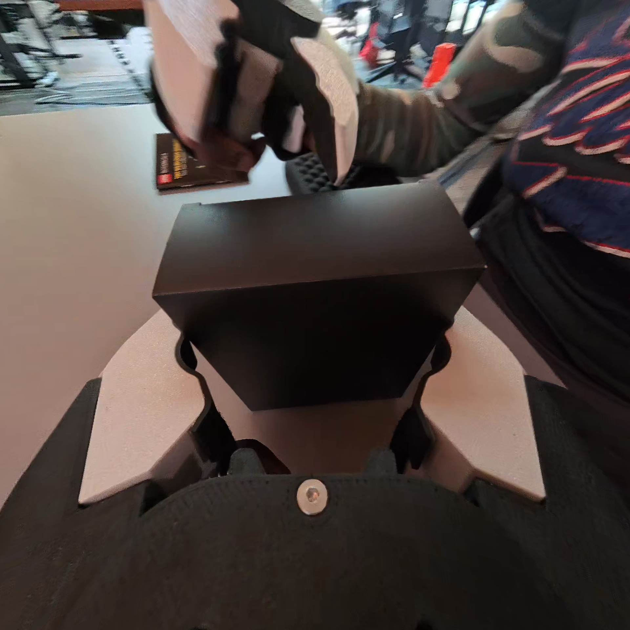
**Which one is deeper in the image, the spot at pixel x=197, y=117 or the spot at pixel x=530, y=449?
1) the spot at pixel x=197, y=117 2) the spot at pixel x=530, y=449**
1

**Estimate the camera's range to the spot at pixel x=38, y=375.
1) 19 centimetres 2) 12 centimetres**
1

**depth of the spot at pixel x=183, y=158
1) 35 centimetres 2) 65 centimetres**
1

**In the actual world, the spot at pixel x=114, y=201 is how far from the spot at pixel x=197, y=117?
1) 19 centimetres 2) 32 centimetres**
2

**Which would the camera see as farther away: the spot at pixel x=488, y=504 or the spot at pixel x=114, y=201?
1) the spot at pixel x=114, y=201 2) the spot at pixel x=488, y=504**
1

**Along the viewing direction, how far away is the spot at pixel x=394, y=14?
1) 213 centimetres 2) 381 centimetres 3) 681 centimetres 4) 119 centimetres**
1

